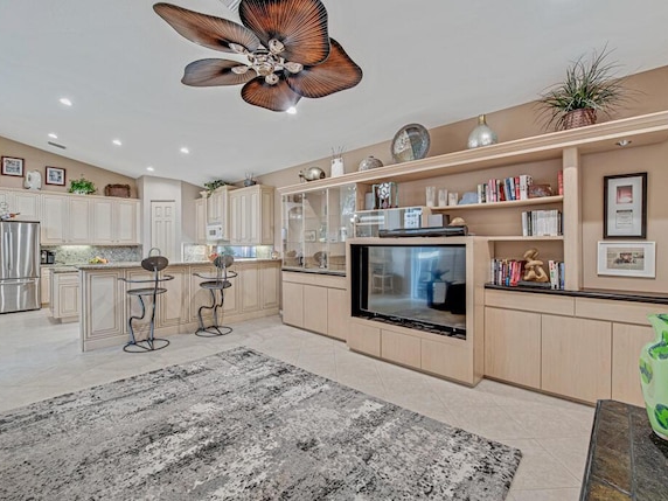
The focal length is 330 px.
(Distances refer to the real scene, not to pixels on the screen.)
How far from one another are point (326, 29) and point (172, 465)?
261 cm

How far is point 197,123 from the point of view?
4585 mm

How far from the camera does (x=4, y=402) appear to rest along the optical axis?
9.11 feet

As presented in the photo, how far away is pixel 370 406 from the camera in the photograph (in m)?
2.64

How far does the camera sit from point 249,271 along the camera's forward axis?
5748mm

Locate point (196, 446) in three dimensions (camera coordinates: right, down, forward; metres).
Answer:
(-0.89, 1.28, 2.13)

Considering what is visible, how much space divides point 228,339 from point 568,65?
4.77 meters

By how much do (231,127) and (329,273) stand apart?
2492mm

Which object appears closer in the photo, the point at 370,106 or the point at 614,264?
the point at 614,264

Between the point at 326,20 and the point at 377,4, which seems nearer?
the point at 326,20

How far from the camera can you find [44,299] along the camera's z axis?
6720mm

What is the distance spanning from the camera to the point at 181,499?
5.56 ft

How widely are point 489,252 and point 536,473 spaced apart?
1946 millimetres

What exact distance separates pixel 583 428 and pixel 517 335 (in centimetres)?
82

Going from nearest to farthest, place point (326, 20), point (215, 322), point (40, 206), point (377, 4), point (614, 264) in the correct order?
point (326, 20) → point (377, 4) → point (614, 264) → point (215, 322) → point (40, 206)

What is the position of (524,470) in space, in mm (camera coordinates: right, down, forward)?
(1122, 1289, 1901)

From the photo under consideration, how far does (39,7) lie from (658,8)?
4.60 metres

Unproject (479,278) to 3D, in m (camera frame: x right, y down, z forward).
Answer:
(1.38, 0.27, 3.08)

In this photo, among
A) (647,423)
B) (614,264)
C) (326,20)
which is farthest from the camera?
(614,264)

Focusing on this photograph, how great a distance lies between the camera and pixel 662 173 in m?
2.56

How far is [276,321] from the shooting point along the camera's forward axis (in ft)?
18.2

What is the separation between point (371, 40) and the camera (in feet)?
8.58

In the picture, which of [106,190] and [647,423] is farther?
[106,190]
